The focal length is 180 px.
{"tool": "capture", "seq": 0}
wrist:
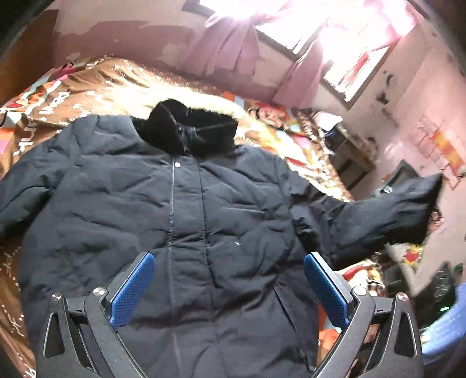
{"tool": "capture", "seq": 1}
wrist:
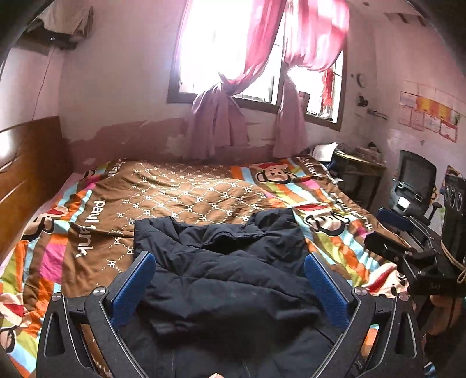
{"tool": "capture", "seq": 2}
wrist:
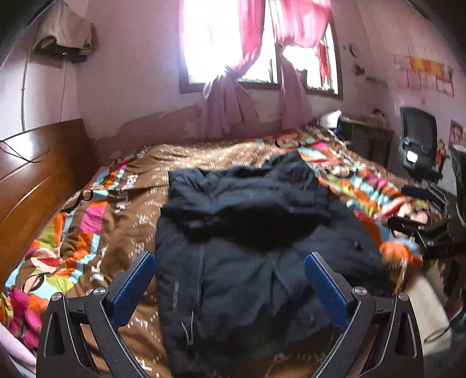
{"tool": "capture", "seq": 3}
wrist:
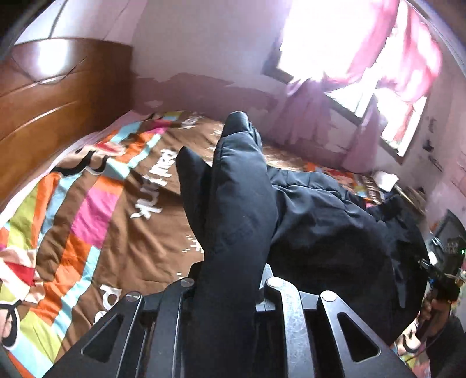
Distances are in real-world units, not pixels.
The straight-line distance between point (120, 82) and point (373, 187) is 1915 mm.
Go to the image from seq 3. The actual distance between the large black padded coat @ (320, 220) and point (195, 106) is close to 1148 mm.
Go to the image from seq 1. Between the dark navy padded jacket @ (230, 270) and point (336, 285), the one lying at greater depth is the dark navy padded jacket @ (230, 270).
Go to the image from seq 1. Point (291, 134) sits 1362 mm from the camera.
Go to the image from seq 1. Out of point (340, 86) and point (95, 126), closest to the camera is point (95, 126).
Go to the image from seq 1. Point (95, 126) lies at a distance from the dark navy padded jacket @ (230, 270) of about 1332 mm.
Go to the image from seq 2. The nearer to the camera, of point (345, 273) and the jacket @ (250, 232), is point (345, 273).
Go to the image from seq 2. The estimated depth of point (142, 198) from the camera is 592 mm.
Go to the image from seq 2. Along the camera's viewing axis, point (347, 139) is 1344 mm out.
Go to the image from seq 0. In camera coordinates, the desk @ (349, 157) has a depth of 1413 mm.
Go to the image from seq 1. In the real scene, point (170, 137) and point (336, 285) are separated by 1316 mm, point to point.
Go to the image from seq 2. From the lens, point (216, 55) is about 1050 mm away.
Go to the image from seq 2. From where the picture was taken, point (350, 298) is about 61 mm away.
